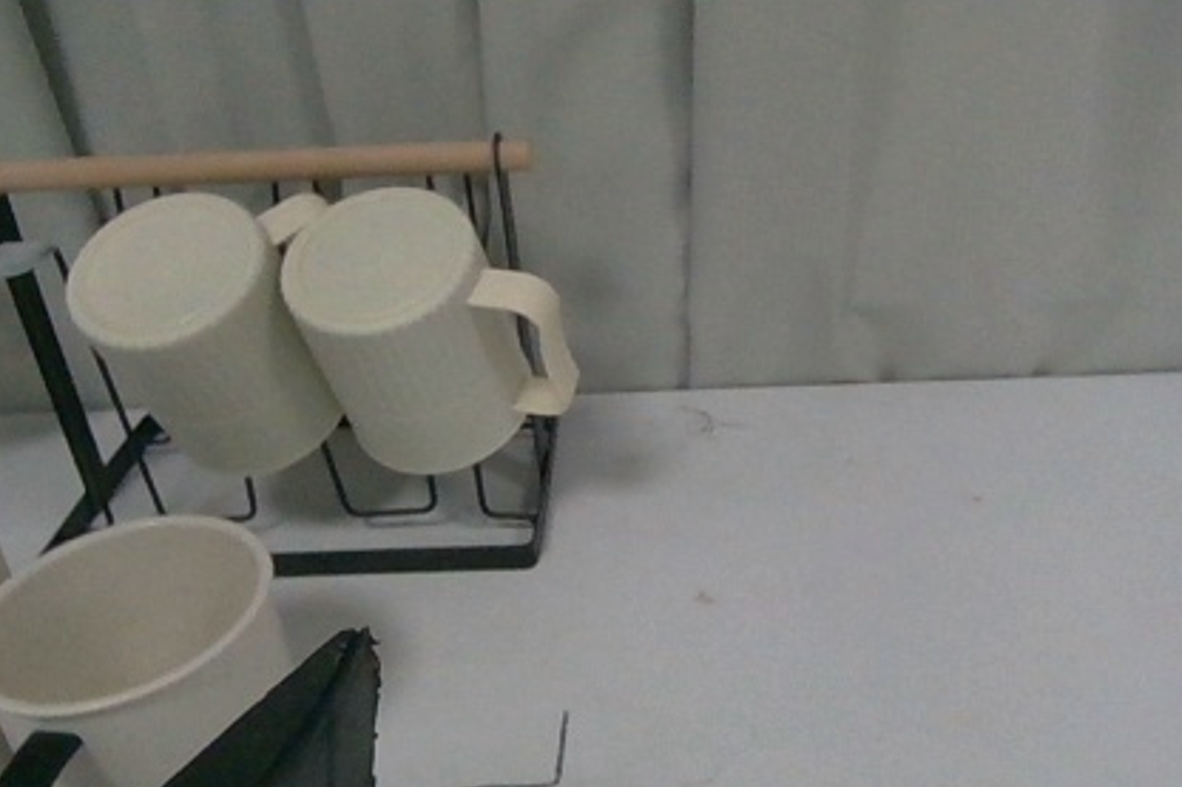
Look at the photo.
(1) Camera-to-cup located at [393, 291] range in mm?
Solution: 415 mm
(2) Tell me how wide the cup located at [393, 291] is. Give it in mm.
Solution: 81 mm
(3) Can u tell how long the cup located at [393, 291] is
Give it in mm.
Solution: 117 mm
